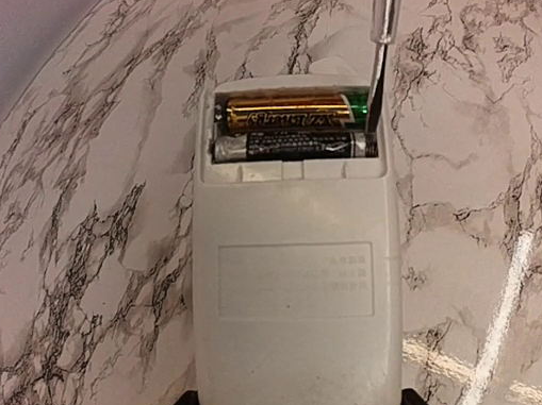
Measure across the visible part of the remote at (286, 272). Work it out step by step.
Actual size ≈ 5.1 cm
Edge pixels: (194, 272), (399, 272)
Apparent size = 399 − 194 = 205 px
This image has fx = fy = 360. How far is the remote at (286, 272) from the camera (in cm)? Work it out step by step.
Distance from the camera = focal length × actual size / apparent size = 360 × 5.1 / 205 = 9.0 cm
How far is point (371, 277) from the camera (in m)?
0.085
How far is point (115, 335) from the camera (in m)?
0.256
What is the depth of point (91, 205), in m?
0.303
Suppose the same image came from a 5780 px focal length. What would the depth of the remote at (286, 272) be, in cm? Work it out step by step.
Distance from the camera = focal length × actual size / apparent size = 5780 × 5.1 / 205 = 143.8 cm
